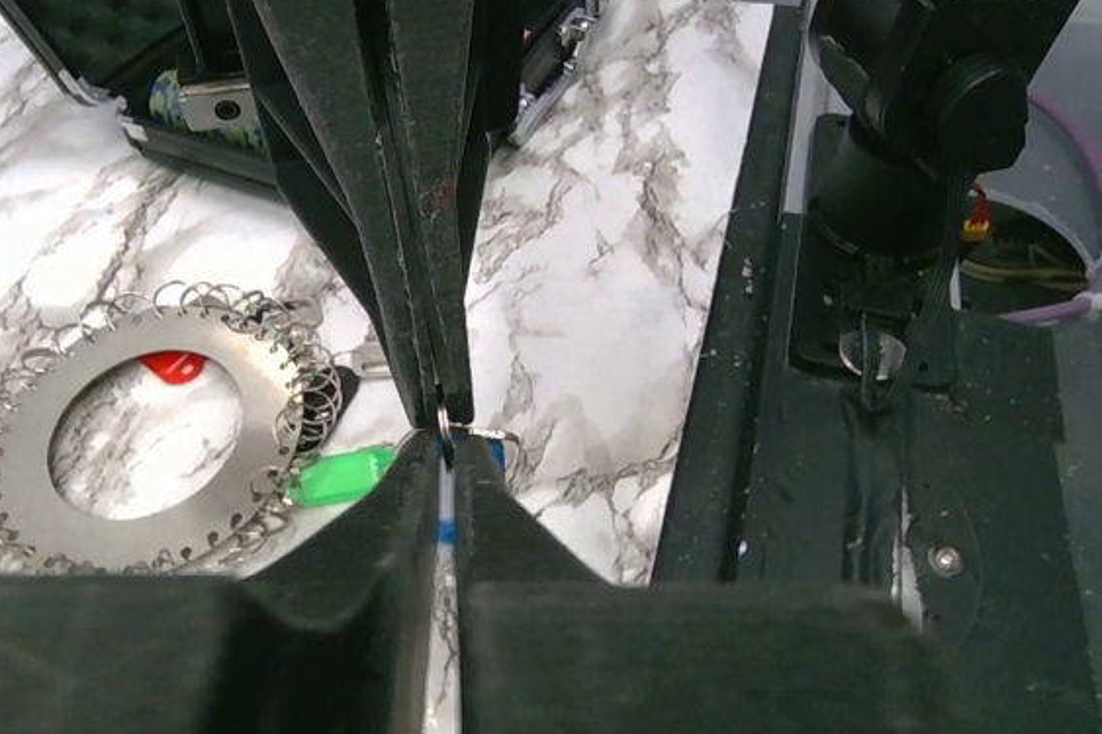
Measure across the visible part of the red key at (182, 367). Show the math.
True span: about 2.6 cm
Endpoints: (149, 367), (202, 367)
Span in the image = 202 - 149 = 53 px
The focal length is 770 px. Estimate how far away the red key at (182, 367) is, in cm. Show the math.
Distance from the camera = focal length * true span / span in the image = 770 * 2.6 / 53 = 37.8 cm
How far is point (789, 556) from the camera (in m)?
0.298
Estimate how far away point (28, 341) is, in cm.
38.3
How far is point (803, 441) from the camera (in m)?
0.329
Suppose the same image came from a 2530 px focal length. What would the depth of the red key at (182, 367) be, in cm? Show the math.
Distance from the camera = focal length * true span / span in the image = 2530 * 2.6 / 53 = 124.1 cm
